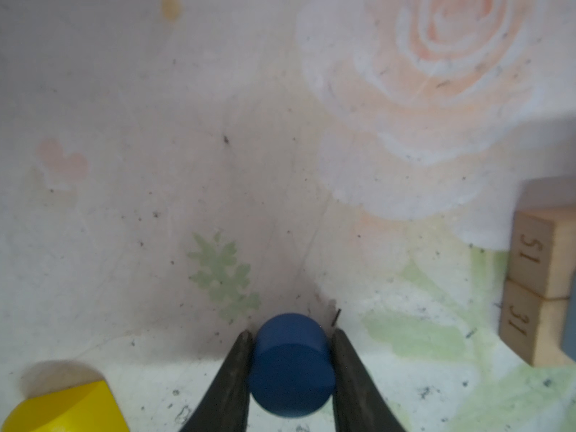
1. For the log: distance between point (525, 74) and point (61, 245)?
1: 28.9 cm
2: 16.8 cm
2: 16.8 cm
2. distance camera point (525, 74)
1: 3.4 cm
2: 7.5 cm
2: 7.5 cm
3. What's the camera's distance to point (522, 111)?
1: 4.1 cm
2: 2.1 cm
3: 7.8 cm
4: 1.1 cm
3: 7.8 cm
